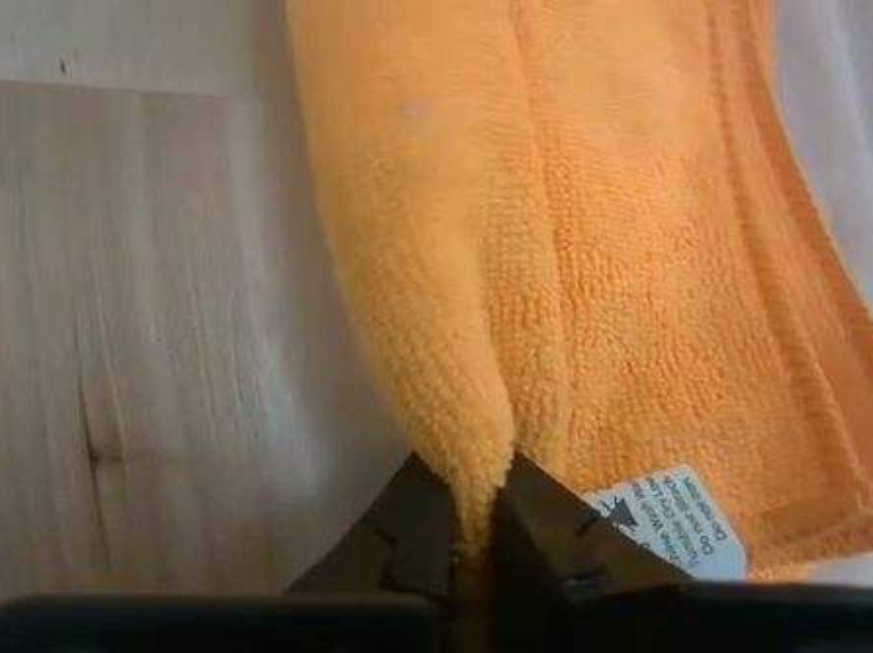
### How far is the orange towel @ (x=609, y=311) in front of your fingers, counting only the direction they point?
About 0.026 metres along the axis.

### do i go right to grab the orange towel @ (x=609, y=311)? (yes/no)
yes

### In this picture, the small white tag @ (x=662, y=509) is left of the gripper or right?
Going by the photo, right.

